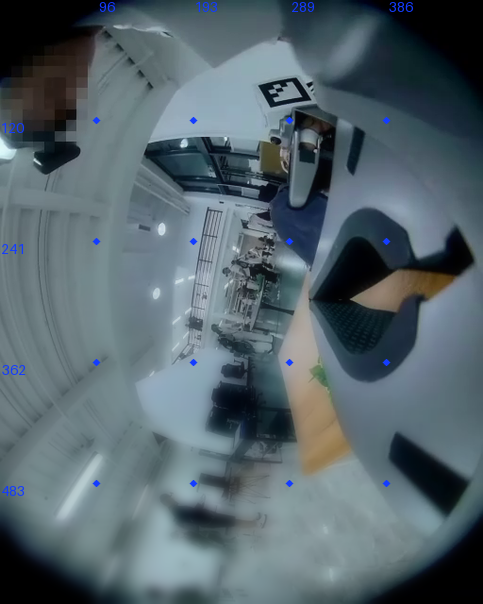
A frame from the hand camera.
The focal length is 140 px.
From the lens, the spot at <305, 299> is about 3.4 feet away.
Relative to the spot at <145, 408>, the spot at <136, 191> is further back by 2.7 feet.
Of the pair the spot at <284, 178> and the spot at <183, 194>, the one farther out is the spot at <183, 194>.
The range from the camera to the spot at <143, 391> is 10.1 feet.
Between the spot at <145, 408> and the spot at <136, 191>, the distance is 20.8 feet.
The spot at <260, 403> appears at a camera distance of 8.8 feet.
